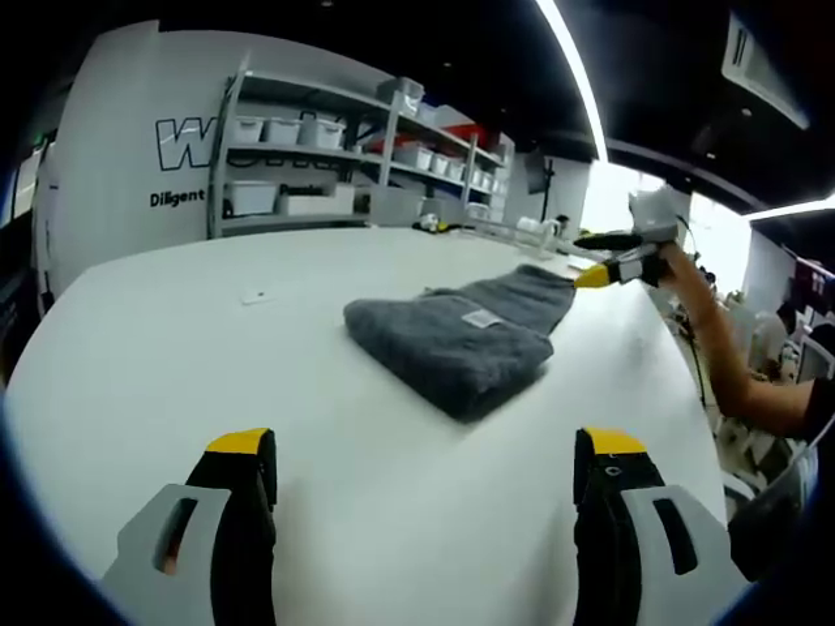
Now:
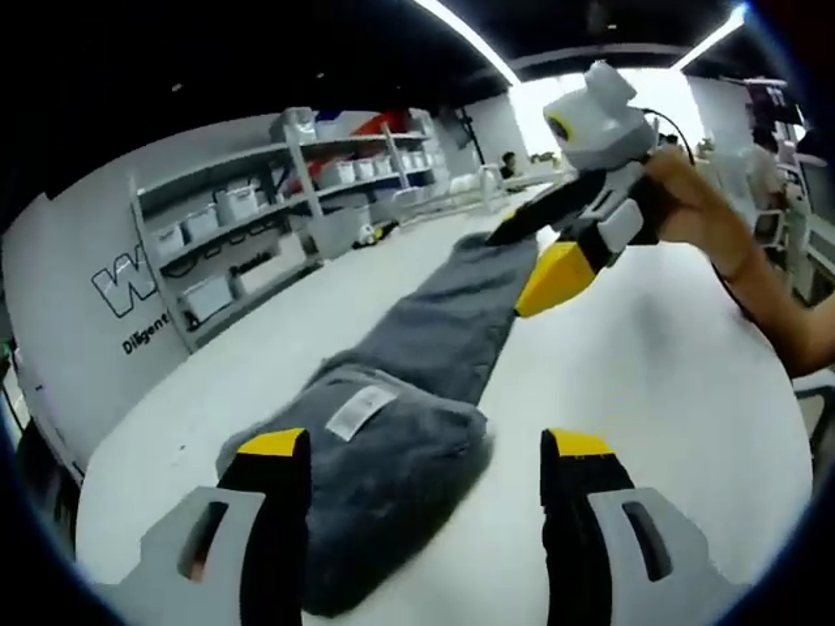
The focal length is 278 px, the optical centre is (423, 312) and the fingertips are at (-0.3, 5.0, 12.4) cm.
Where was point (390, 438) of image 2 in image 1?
[510, 336]
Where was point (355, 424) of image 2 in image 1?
[485, 323]
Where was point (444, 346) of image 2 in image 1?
[520, 314]
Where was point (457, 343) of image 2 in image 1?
[529, 317]
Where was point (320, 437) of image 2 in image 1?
[460, 321]
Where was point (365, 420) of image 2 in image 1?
[491, 324]
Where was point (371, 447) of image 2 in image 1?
[498, 336]
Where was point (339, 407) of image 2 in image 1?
[468, 312]
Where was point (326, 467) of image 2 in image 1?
[472, 334]
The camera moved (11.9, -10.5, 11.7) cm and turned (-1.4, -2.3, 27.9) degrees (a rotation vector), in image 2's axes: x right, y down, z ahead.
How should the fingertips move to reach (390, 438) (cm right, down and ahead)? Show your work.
In image 1: (510, 336)
Lens distortion: too large to triangulate
Estimated depth: about 15.4 cm
Right of the camera: about -1.9 cm
Down from the camera: about 7.6 cm
From the fingertips = (right, down, depth) - fingertips = (-1.9, 7.6, 15.4) - (-0.3, 5.0, 12.4) = (-1.6, 2.6, 3.0) cm
Is that point where the fingertips would close? no
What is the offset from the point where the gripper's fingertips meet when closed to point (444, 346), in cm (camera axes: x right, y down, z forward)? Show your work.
In image 1: (520, 314)
Lens distortion: small
With the camera's turn undone = (520, 314) rotated by (1.4, 2.3, -27.9) degrees = (520, 258)
Parallax in y = 258 - 346 = -88 px
Pixels from centre = 258 - 312 = -54 px
Depth = (focal length * move down - pixels from centre * move ahead) / parallax = (278 * (-10.5) - (-54) * 11.7) / (-88) = (-2919 - (-631.8)) / (-88) = -2287.2 / (-88) = 26.0 cm
Right of the camera = (x - centre x) * depth / focal length = (444 - 423) * 26.0 / 278 = 2.0 cm
Down from the camera = (y - centre y) * depth / focal length = (346 - 312) * 26.0 / 278 = 3.2 cm
From the fingertips = (right, down, depth) - fingertips = (2.0, 3.2, 26.0) - (-0.3, 5.0, 12.4) = (2.3, -1.8, 13.6) cm
Is that point where the fingertips would close? no
